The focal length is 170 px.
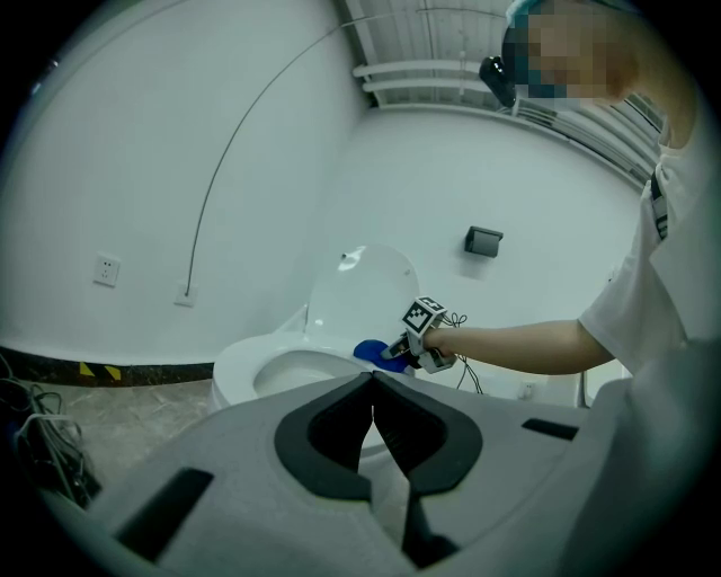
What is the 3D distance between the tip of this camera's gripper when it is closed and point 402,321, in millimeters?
270

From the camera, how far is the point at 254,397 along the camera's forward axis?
0.156 m

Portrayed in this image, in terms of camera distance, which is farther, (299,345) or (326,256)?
(326,256)

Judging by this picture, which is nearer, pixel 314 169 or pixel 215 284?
pixel 215 284

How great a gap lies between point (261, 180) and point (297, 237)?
42.1 cm

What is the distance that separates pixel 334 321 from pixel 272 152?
0.932 m

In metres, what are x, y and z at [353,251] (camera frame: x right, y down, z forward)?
(-0.045, -0.142, 0.654)

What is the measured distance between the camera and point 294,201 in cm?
95.4

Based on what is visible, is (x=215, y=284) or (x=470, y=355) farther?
(x=215, y=284)

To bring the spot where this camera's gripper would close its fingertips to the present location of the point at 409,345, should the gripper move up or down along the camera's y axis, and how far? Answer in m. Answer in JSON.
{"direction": "down", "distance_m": 0.070}

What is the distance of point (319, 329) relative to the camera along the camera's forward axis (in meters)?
0.549

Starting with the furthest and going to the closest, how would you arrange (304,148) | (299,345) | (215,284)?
(304,148)
(215,284)
(299,345)

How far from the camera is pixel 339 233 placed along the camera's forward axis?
3.525ft

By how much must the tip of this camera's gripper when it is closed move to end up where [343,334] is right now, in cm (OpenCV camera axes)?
(-8.0, 9.9, 44.0)

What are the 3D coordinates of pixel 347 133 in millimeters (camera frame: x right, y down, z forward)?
(-154, -1378, 1203)

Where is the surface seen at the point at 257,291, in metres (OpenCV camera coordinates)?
(-0.608, 0.018, 0.872)

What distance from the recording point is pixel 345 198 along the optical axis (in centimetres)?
112.4

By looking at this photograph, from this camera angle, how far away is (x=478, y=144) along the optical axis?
3.046 ft

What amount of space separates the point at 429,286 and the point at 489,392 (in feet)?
2.016

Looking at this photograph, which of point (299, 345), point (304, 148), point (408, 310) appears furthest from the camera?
point (304, 148)

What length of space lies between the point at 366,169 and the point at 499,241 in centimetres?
103.2

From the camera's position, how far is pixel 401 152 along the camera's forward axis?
3.558 feet

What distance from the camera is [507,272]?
0.746 meters

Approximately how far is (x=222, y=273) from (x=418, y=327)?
856mm

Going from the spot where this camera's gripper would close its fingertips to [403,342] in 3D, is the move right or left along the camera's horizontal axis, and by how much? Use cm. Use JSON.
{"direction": "right", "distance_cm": 8.1}

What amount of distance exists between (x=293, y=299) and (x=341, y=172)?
1.035 metres

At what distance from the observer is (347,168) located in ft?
3.900
